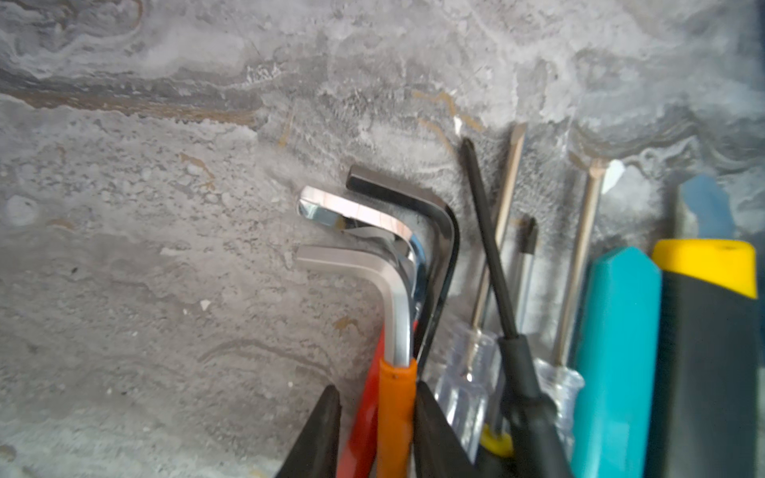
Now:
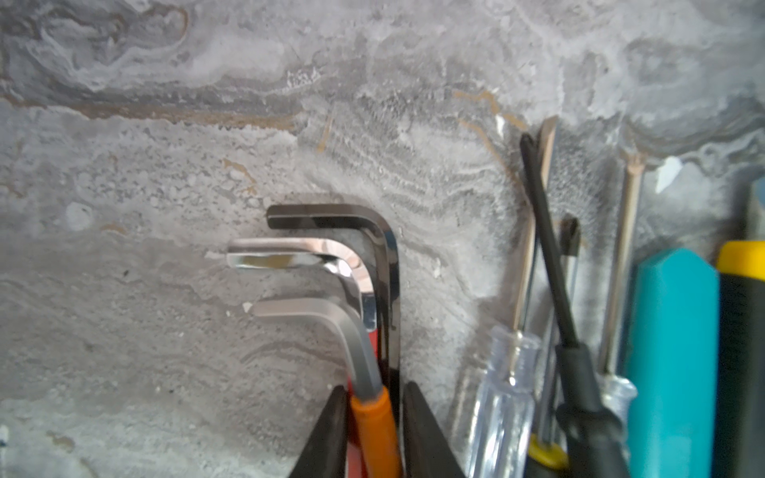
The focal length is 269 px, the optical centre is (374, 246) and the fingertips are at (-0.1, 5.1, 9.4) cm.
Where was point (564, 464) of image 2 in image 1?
[510, 451]
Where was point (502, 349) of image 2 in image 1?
[461, 345]
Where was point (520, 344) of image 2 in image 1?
[479, 340]
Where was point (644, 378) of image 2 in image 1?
[591, 369]
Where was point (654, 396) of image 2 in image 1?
[600, 386]
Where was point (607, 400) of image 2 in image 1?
[557, 389]
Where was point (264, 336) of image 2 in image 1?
[223, 334]
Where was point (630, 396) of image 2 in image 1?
[578, 386]
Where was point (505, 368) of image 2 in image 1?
[463, 363]
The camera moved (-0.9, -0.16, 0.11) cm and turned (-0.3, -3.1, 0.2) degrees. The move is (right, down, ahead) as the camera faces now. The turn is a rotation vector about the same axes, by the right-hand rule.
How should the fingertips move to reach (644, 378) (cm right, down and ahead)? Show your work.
In image 1: (591, 369)
Lens distortion: small
Without the rotation = (591, 369) rotated by (0.3, 3.1, -0.2) degrees = (616, 372)
Parallax in x = 616 - 644 = -28 px
Pixels from centre = 616 - 374 = 242 px
Depth = (focal length · move right - pixels from centre · move ahead) / parallax = (269 · (-0.9) - 242 · 0.11) / (-28) = (-242.1 - 26.62) / (-28) = -268.72 / (-28) = 9.6 cm
Right of the camera ≈ 9.7 cm
Down from the camera ≈ 4.4 cm
From the fingertips = (right, down, depth) - fingertips = (9.7, 4.4, 9.6) - (-0.1, 5.1, 9.4) = (9.8, -0.7, 0.2) cm
Between the fingers? no
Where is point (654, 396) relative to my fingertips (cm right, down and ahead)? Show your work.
In image 1: (600, 386)
Lens distortion: small
Without the rotation = (600, 386) rotated by (0.3, 3.1, -0.2) degrees = (626, 390)
Parallax in x = 626 - 654 = -28 px
Pixels from centre = 626 - 374 = 252 px
Depth = (focal length · move right - pixels from centre · move ahead) / parallax = (269 · (-0.9) - 252 · 0.11) / (-28) = (-242.1 - 27.72) / (-28) = -269.82 / (-28) = 9.6 cm
Right of the camera ≈ 10.1 cm
Down from the camera ≈ 5.0 cm
From the fingertips = (right, down, depth) - fingertips = (10.1, 5.0, 9.6) - (-0.1, 5.1, 9.4) = (10.2, -0.1, 0.2) cm
Between the fingers? no
